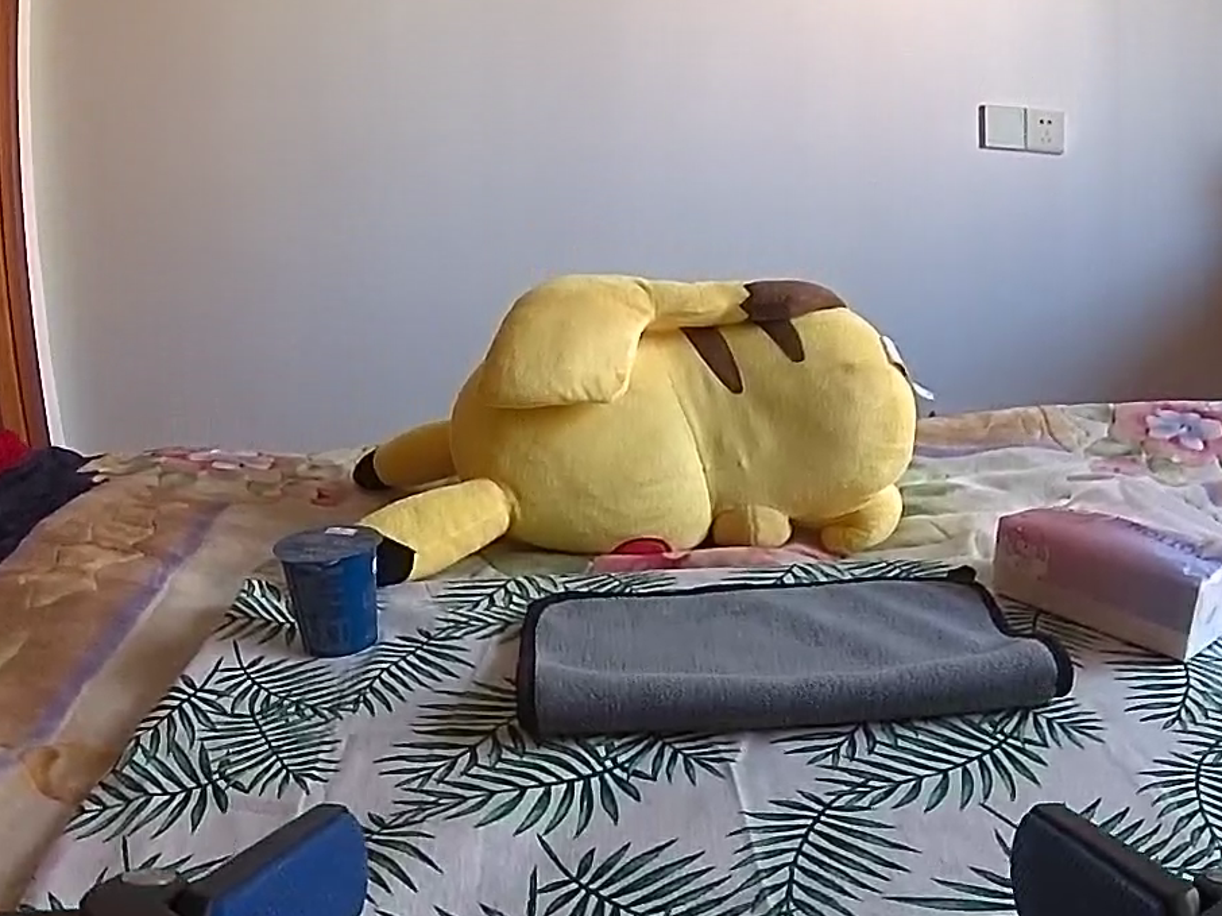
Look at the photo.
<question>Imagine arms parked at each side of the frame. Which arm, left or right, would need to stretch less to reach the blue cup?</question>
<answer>Left</answer>
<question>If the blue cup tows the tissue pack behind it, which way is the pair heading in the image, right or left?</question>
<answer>Left</answer>
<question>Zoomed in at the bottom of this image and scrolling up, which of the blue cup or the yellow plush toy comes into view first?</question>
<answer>The blue cup</answer>
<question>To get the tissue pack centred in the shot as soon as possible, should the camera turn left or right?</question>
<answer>Right</answer>
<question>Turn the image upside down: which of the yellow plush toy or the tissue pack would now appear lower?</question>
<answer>The yellow plush toy</answer>
